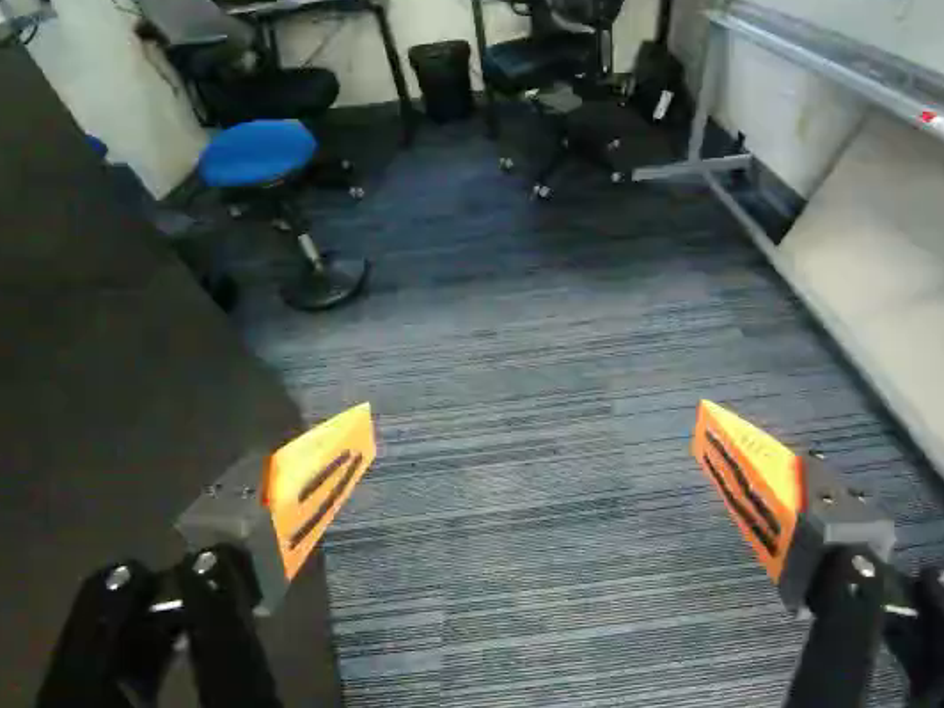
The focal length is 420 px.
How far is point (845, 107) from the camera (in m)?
1.325
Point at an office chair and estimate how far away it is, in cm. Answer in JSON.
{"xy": [203, 11], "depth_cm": 169.6}
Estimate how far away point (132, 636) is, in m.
0.094
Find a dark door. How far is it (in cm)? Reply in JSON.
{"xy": [84, 334], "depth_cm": 46.9}
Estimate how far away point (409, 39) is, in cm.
262.9
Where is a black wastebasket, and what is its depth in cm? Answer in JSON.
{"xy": [440, 80], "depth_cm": 257.8}
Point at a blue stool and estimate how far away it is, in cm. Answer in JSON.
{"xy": [261, 151], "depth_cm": 117.6}
